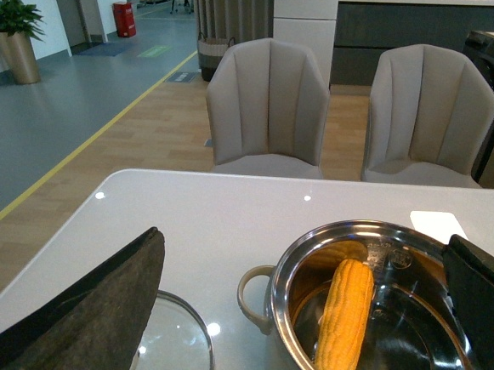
> Must the end effector translate rightward to align with the pot at (414,332)? Yes or no?
Yes
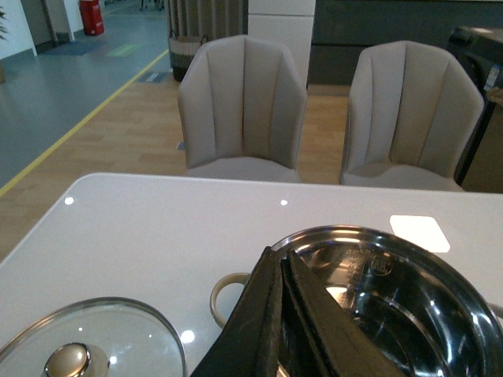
> Must the end effector translate rightward to align with the lid at (57,356)? Yes or no?
No
